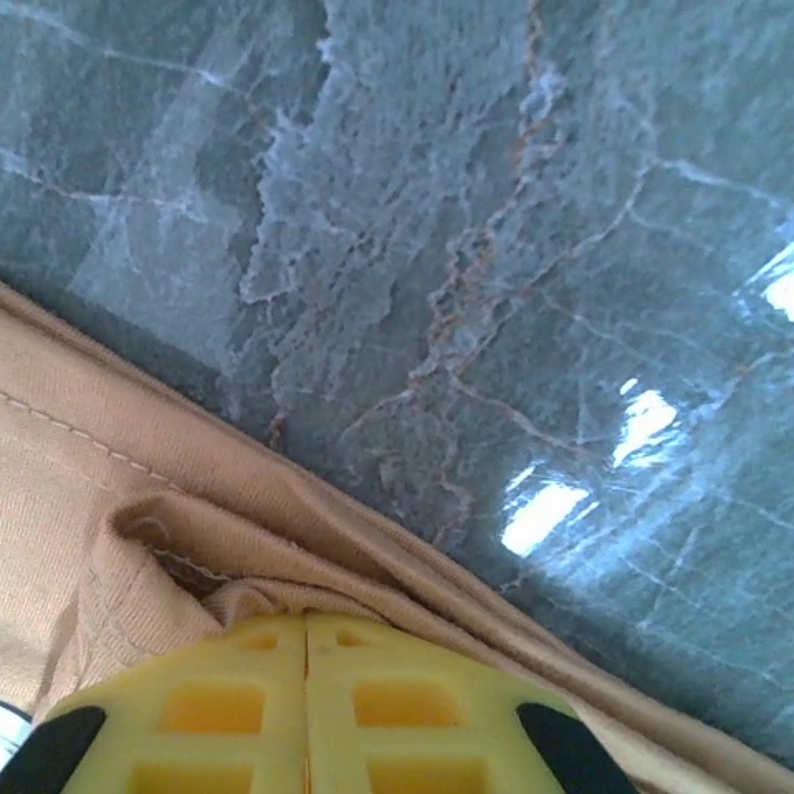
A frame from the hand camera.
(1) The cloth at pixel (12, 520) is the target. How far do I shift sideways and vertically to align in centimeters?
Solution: 4 cm left and 2 cm up.
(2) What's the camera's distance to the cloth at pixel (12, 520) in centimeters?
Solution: 9 cm.
